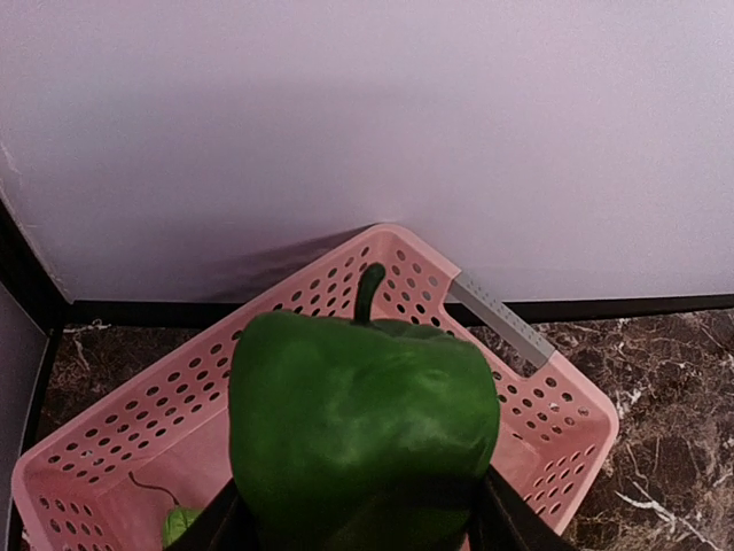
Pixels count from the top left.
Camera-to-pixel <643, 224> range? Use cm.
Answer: 29.9cm
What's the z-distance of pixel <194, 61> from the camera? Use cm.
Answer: 17.6cm
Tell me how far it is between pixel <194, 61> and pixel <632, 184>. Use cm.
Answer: 32.6cm
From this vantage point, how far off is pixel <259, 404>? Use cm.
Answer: 7.4cm
